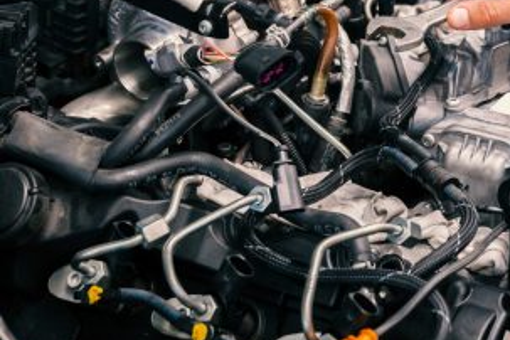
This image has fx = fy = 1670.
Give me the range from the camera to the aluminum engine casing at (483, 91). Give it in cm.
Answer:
I'd say 148.1 centimetres.
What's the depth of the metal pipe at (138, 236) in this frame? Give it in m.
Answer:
1.276 metres, roughly.
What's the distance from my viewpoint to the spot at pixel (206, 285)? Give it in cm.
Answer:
The depth is 131.3 centimetres.
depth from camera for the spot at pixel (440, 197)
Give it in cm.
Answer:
133.5 centimetres.
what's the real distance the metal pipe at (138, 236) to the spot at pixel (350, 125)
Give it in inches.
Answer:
It's about 10.3 inches.
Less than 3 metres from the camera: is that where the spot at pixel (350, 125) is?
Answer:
yes
